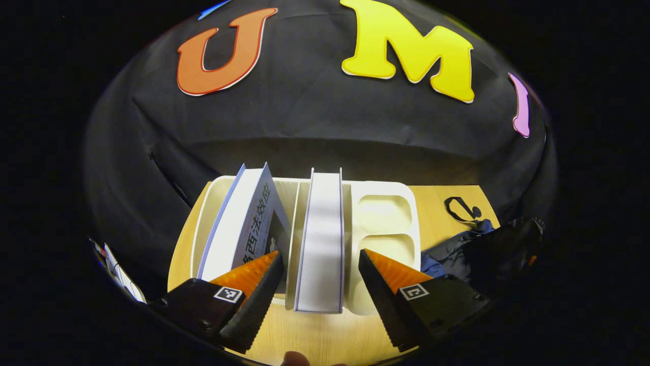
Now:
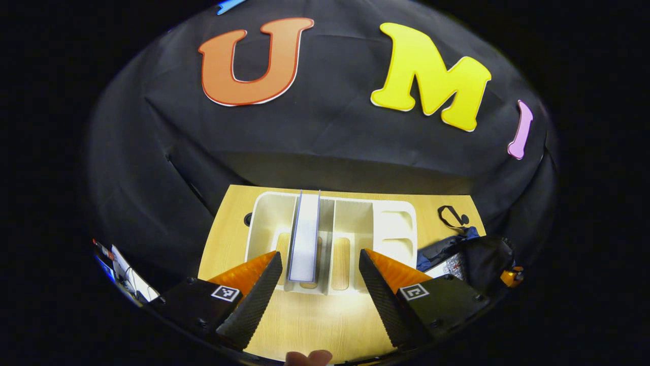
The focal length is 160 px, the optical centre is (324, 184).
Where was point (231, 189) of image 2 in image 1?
[210, 188]
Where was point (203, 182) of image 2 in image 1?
[182, 179]
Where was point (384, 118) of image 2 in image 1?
[362, 89]
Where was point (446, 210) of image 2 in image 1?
[454, 202]
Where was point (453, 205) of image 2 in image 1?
[462, 196]
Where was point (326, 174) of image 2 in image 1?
[305, 163]
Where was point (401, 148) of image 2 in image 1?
[390, 124]
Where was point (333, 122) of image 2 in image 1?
[303, 98]
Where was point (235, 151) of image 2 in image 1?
[207, 142]
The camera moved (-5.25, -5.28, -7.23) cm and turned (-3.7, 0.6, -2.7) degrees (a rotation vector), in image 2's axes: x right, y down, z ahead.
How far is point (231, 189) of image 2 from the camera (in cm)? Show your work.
Match in image 1: (210, 188)
Lens distortion: too large to triangulate
Depth by eye: about 51.1 cm
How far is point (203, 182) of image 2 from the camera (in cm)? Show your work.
Match in image 1: (182, 179)
Lens distortion: too large to triangulate
Depth by eye: about 46.6 cm
